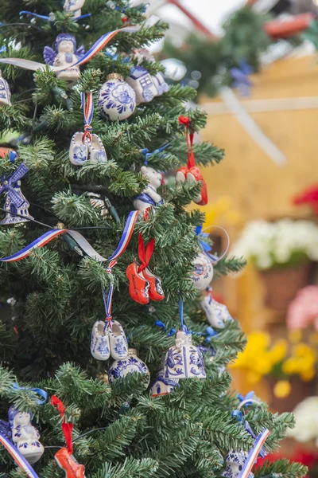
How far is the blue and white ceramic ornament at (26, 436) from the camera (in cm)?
232.1
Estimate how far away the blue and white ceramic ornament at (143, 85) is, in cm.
252.9
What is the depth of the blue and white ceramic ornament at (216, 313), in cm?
265.6
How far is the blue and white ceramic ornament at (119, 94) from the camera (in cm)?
247.6
